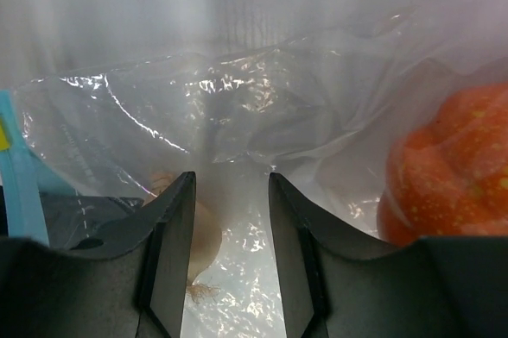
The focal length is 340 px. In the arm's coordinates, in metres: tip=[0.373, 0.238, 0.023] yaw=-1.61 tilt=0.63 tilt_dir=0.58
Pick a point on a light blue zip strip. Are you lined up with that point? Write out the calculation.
Light blue zip strip: at (17, 163)
Spot straight below the gripper: (241, 166)
Gap right in the picture: about -0.084 m
Gap up in the picture: about 0.008 m
Picture right, in the arm's axes = (cos(yaw), sin(yaw)) = (cos(-1.61), sin(-1.61)) = (-0.039, -0.999)
Picture up, in the arm's axes = (-sin(yaw), cos(yaw)) = (0.999, -0.039)
Move = gap right * picture right + gap up * picture up = -0.084 * (-0.039, -0.999) + 0.008 * (0.999, -0.039) = (0.011, 0.084) m
New position = tip + move = (0.373, 0.238) + (0.011, 0.084) = (0.384, 0.322) m
Length of the move = sqrt(0.011^2 + 0.084^2) = 0.085 m
Lined up (within 0.02 m)? 0.085 >= 0.02, so no
